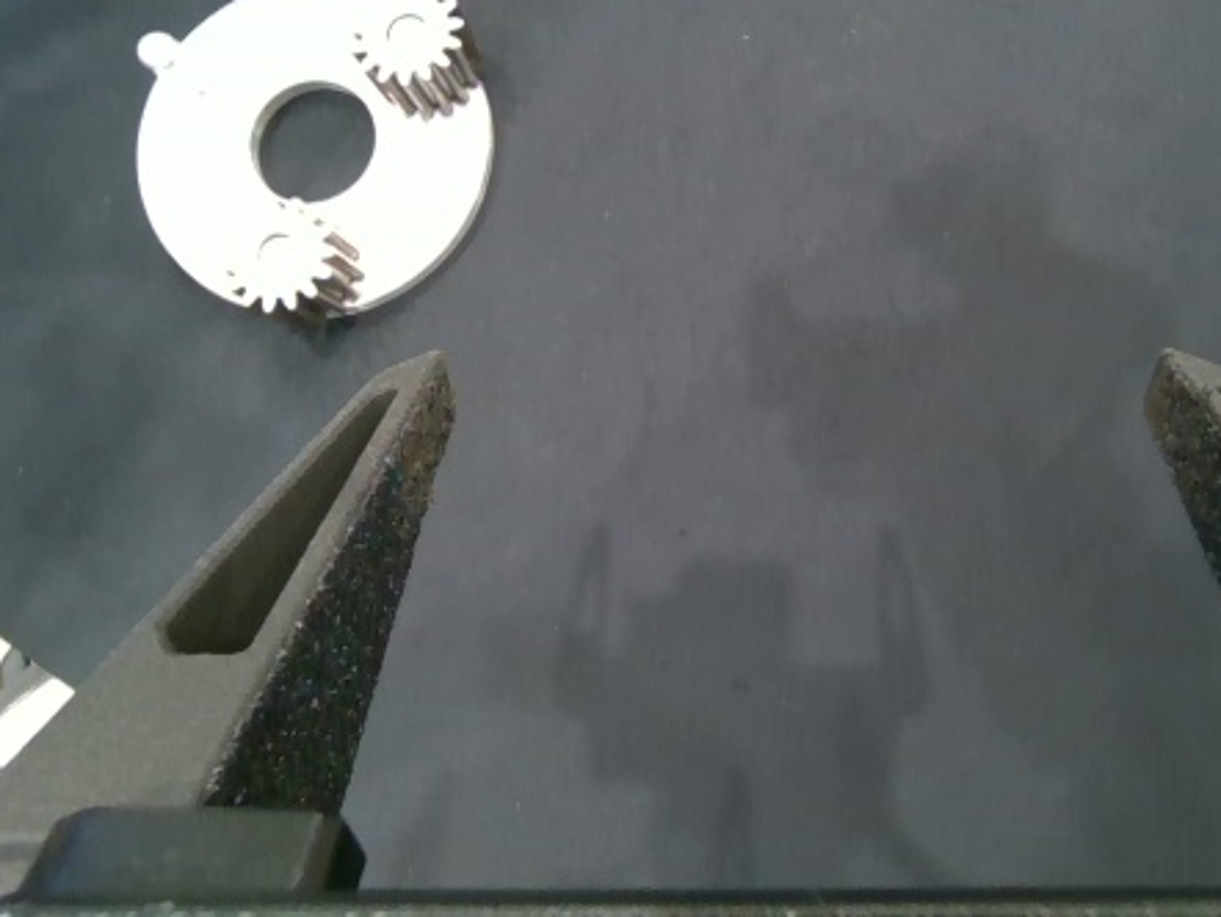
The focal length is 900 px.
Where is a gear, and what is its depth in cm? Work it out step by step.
Pixel: (412, 48)
Opposite edges: (376, 84), (459, 15)
Apparent size = √((459 − 376)² + (84 − 15)²) = 108 px
Physical size ≈ 4.0 cm
Distance = focal length × physical size ÷ apparent size = 900 × 4.0 ÷ 108 = 33.3 cm
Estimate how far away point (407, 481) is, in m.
0.111
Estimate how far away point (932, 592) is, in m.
0.329
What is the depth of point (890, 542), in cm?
33.1
